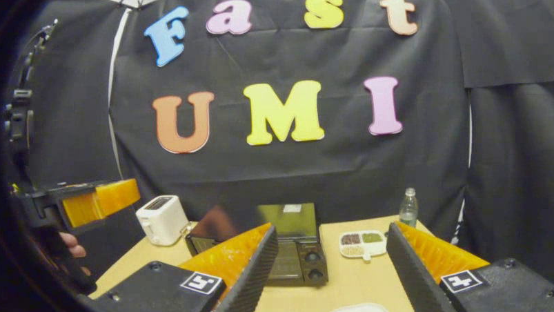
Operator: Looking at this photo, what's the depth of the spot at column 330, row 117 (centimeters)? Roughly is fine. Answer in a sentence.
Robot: The picture puts the spot at column 330, row 117 at a depth of 97 cm.
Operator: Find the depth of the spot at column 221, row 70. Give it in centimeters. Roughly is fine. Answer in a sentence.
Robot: The spot at column 221, row 70 appears at a camera distance of 96 cm.
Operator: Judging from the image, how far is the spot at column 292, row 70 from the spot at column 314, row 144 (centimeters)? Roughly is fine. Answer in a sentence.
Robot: The spot at column 292, row 70 and the spot at column 314, row 144 are 40 cm apart.
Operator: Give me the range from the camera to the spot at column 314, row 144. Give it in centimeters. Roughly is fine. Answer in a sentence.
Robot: The distance from the camera to the spot at column 314, row 144 is 98 cm.
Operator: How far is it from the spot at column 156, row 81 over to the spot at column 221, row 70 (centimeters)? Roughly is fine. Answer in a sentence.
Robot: Measured in 3D, the distance from the spot at column 156, row 81 to the spot at column 221, row 70 is 36 cm.
